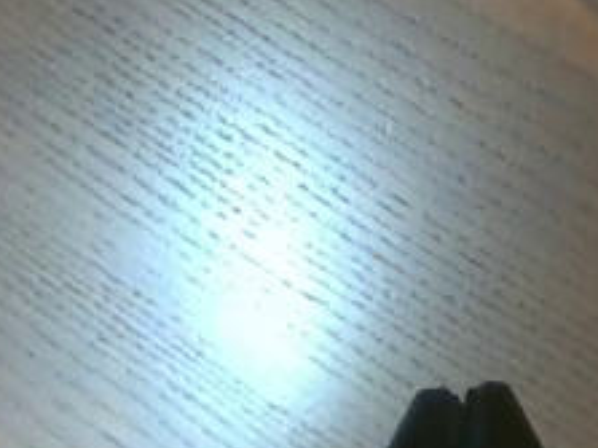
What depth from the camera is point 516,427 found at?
8.1cm

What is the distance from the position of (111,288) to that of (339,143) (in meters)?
0.077

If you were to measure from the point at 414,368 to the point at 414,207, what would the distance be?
1.61 inches

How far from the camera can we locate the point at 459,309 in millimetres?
203

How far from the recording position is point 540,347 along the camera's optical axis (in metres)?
0.198

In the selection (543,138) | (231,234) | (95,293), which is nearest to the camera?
(543,138)

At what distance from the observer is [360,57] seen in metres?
0.192

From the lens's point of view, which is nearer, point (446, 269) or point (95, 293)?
point (446, 269)

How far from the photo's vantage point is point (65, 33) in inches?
8.66

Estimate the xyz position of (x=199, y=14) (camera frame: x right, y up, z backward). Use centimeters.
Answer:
(-2.2, 4.9, -20.5)

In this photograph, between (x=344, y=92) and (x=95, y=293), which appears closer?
(x=344, y=92)

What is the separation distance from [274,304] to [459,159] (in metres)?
0.062

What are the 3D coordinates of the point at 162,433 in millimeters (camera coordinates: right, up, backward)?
(-35, -55, -250)

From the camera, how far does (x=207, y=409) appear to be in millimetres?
241

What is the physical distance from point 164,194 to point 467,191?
0.252 feet

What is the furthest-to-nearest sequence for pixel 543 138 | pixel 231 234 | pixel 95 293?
pixel 95 293 > pixel 231 234 > pixel 543 138

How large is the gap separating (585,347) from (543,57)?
0.220ft

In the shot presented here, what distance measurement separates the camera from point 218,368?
0.235m

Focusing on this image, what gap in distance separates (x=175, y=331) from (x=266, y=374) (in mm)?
26

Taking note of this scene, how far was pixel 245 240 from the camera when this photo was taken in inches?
8.66

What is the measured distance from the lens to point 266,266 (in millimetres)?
220

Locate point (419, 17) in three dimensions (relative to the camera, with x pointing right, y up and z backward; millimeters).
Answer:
(26, 45, -184)

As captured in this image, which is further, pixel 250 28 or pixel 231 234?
pixel 231 234
